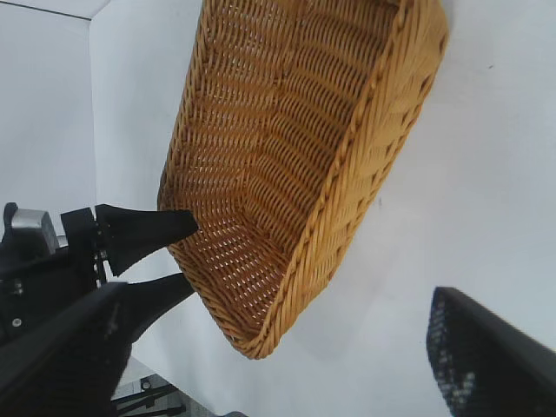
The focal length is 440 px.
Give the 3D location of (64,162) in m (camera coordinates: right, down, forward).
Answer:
(-0.364, -0.062, 0.756)

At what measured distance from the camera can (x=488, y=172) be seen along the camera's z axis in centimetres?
27.2

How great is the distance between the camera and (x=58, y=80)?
73.5 centimetres

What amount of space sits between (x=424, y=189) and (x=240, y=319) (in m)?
0.157

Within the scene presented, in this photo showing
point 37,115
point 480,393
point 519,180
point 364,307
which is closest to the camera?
point 480,393

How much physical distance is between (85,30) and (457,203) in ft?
2.313

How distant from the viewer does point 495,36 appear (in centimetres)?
26.8

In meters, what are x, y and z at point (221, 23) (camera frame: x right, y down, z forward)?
(-0.046, -0.135, 0.347)

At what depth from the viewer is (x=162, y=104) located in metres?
0.571

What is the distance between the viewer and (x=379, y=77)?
8.38 inches

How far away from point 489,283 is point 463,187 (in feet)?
0.200

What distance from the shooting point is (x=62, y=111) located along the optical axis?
2.438 ft

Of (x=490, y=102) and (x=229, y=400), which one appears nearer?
(x=490, y=102)

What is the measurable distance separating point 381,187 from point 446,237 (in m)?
0.059

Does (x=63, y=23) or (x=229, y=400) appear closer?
(x=229, y=400)

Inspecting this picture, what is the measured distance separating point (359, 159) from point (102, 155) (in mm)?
596

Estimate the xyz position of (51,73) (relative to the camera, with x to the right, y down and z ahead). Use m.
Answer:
(-0.372, -0.204, 0.730)

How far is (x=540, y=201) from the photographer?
25.2cm

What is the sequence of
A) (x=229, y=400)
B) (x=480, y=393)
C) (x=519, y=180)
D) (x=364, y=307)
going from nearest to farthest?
(x=480, y=393), (x=519, y=180), (x=364, y=307), (x=229, y=400)

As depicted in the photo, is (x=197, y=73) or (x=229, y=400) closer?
(x=197, y=73)

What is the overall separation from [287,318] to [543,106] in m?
0.192

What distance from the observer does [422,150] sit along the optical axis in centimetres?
30.4

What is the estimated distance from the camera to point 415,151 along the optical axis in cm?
30.8
